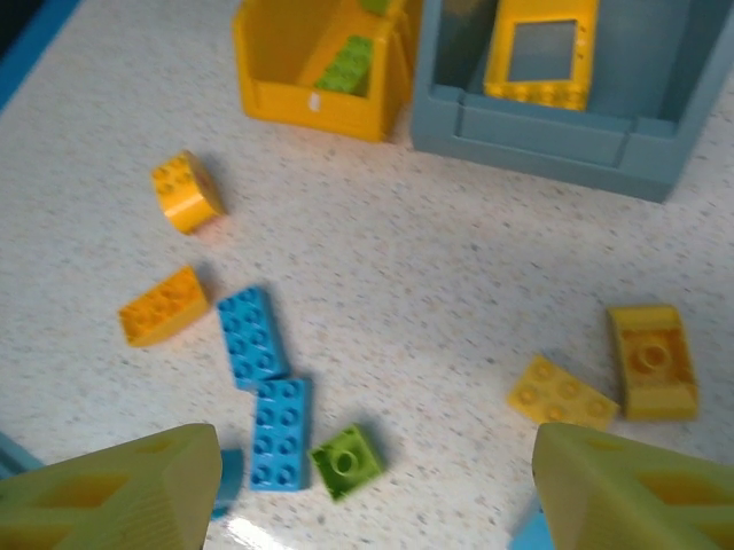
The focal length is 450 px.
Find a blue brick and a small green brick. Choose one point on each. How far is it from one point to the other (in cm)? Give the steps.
Blue brick: pixel (279, 461), depth ≈ 26.0 cm
Small green brick: pixel (348, 463), depth ≈ 25.3 cm
Gap in the image plane ≈ 4.0 cm
Depth gap = 26.0 - 25.3 = 0.7 cm
Total distance = sqrt(gap in the image plane^2 + depth gap^2) = sqrt(4.0^2 + 0.7^2) = 4.1 cm
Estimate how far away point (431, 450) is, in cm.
26.0
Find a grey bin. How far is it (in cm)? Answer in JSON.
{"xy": [663, 56], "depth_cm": 30.4}
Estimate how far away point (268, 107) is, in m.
0.337
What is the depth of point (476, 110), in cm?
26.1
